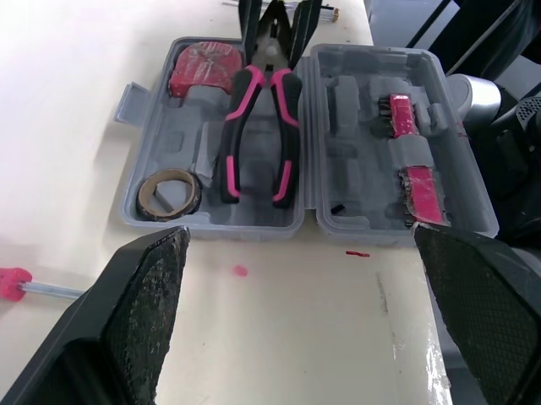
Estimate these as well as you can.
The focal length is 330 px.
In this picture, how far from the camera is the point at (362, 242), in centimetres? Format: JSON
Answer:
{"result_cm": 22}
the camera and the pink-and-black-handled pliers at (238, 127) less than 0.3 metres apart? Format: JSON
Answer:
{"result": true}
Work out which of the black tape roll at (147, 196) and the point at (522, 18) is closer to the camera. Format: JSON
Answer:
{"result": "black tape roll at (147, 196)"}
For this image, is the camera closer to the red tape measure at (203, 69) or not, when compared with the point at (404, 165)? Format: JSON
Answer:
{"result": false}
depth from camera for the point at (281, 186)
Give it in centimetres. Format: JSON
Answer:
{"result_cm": 22}
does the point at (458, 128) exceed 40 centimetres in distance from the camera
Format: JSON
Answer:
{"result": false}
